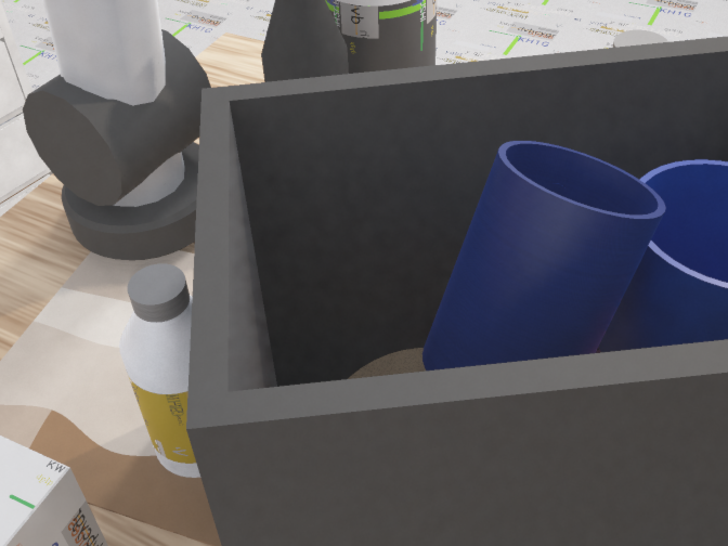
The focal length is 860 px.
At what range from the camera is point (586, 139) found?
1.459 ft

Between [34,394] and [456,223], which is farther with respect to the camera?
[34,394]

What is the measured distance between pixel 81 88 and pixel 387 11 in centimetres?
21.7

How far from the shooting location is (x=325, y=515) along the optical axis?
1.033 feet

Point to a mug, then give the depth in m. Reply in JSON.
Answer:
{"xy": [722, 244], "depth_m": 0.436}

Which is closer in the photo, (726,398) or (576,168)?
(726,398)

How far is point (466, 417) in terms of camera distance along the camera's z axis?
0.926ft

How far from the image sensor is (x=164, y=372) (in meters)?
0.45

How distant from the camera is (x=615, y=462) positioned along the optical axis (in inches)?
12.21

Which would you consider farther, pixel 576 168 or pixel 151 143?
pixel 151 143

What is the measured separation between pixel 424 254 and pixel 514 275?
15.1 cm

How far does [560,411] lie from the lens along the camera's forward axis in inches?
11.23

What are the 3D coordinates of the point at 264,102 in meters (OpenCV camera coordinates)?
(-0.047, -0.081, 0.408)

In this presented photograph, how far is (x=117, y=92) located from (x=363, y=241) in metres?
0.22

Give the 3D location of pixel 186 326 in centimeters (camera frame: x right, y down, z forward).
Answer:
(-9.2, 2.8, 44.7)

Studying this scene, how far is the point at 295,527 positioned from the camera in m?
0.32

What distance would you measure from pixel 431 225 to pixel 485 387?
0.672 ft

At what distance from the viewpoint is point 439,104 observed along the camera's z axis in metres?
0.42
